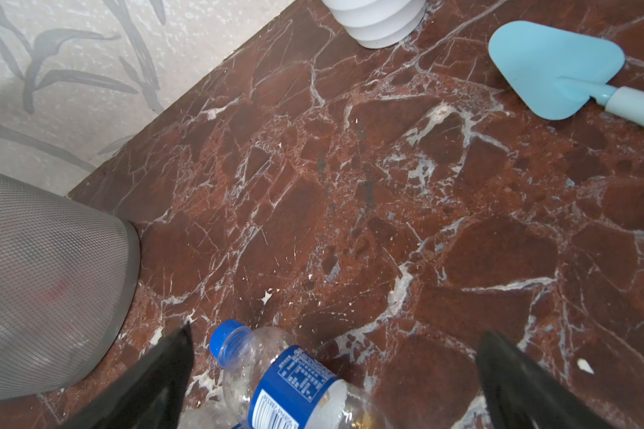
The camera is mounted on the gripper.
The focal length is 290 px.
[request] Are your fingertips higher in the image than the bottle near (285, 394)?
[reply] Yes.
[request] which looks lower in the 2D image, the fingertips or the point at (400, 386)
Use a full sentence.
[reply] The point at (400, 386) is lower in the 2D image.
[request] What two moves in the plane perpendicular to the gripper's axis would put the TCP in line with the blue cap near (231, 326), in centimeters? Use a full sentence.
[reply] The in-plane displacement from the gripper axis to the blue cap near (231, 326) amounts to 8.1 cm left and 12.6 cm down.
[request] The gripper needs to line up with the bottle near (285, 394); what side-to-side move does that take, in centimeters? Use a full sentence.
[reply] In the left-right direction, the bottle near (285, 394) is displaced from the claw by 2.7 cm left.
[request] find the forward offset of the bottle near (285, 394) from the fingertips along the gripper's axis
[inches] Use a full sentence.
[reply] The approach-axis offset between the TCP and the bottle near (285, 394) is 1.8 in.
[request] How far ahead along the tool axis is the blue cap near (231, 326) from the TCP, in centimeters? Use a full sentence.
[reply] The axial distance from the jaws to the blue cap near (231, 326) is 10.4 cm.
